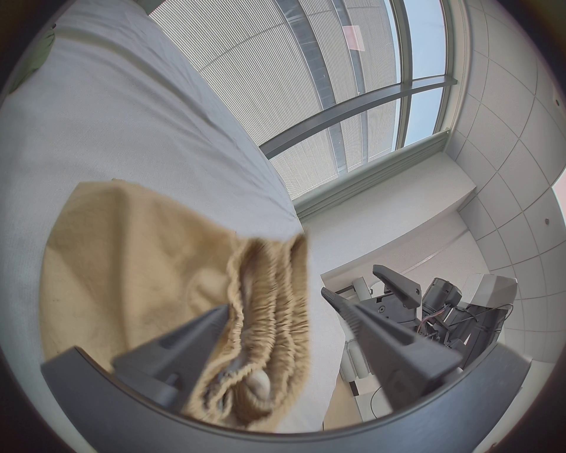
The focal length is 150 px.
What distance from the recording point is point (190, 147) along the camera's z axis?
27.0 cm

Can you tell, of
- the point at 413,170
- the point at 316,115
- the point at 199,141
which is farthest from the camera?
the point at 413,170

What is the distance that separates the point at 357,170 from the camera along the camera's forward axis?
1602 mm

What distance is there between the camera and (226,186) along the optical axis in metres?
0.357

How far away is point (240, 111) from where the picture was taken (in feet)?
3.194

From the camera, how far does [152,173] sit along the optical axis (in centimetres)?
16.4

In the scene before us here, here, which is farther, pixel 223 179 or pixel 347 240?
pixel 347 240

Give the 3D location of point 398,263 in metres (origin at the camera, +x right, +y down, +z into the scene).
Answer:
(1.851, 0.582, 2.062)

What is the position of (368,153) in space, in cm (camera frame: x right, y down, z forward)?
(103.2, -88.6, 157.7)

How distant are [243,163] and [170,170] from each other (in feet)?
1.263

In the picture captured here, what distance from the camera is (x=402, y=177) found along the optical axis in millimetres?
1745

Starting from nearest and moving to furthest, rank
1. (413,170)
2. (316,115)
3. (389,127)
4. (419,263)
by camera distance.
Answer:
(316,115) → (389,127) → (413,170) → (419,263)

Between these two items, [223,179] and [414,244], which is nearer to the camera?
[223,179]

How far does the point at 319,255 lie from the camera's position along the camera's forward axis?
6.199 feet

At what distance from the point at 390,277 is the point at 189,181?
0.318 metres

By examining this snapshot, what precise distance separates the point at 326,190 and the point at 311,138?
2.078ft

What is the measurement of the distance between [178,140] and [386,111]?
73.11 inches

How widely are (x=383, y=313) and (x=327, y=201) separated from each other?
1810 mm

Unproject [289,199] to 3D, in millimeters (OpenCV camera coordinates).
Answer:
(60, -240, 1305)

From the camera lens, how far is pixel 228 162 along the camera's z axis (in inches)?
16.73

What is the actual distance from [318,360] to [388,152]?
2.273 m

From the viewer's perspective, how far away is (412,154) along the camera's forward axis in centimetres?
151.7
